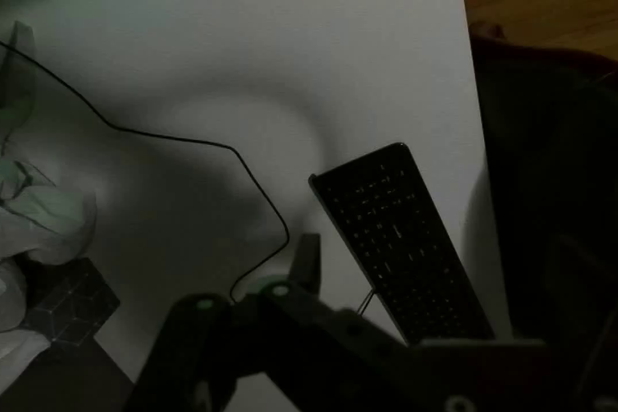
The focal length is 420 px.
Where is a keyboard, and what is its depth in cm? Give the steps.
Pixel: (394, 228)
Edges: (364, 273), (448, 235)
Size in the image = √((448 - 364)² + (273 - 235)²) = 92 px
True size ≈ 14.1 cm
Distance = focal length × true size / size in the image = 420 × 14.1 / 92 = 64.4 cm
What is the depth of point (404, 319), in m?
0.69
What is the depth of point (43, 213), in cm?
59.9
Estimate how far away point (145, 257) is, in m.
0.71
